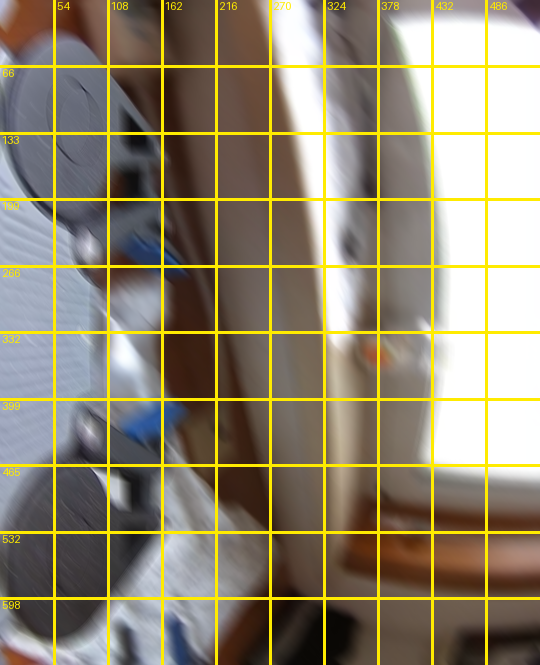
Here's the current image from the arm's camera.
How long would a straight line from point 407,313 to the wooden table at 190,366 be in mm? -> 218 mm
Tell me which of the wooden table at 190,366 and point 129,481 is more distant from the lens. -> the wooden table at 190,366
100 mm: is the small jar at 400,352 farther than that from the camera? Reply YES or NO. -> YES
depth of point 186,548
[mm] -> 243 mm
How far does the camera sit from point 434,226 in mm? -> 241 mm
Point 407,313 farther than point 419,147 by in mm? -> 81 mm
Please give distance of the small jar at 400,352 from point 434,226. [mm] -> 122 mm
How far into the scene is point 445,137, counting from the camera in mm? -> 211 mm
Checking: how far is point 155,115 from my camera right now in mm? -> 188 mm
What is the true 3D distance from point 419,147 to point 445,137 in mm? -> 43 mm
